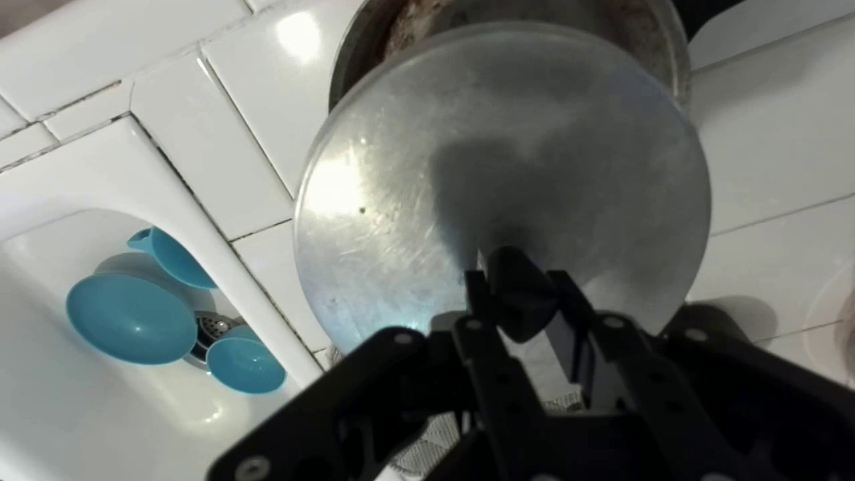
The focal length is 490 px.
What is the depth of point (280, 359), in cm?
38.8
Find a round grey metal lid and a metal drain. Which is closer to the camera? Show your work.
Round grey metal lid: at (509, 139), depth ~ 15.7 cm
Metal drain: at (215, 325), depth ~ 62.2 cm
Compare the depths: 15.7 < 62.2
Closer: round grey metal lid
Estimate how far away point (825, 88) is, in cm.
26.8
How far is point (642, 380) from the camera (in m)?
0.096
